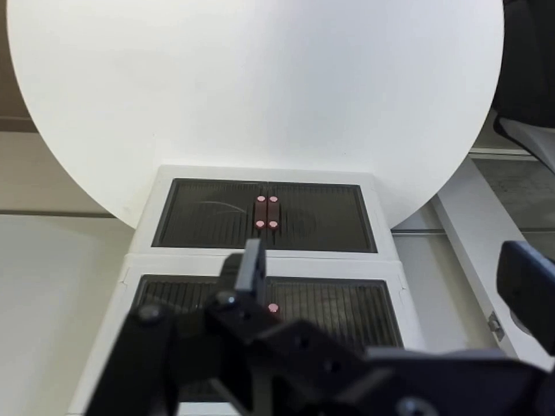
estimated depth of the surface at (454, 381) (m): 0.09
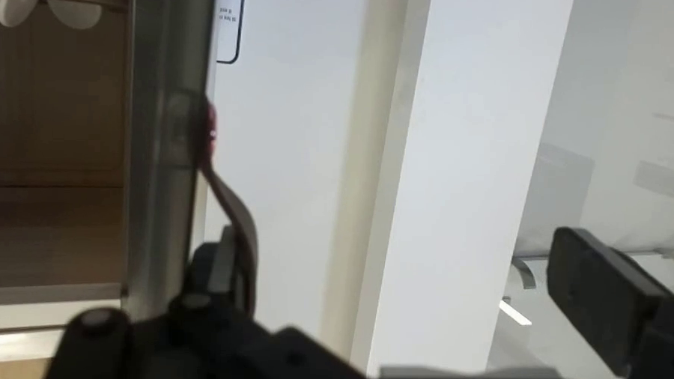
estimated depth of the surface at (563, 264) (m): 0.16
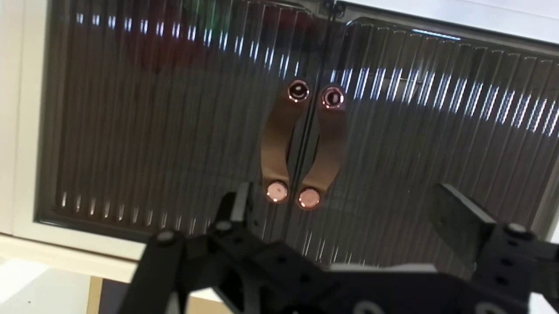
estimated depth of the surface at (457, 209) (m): 0.14
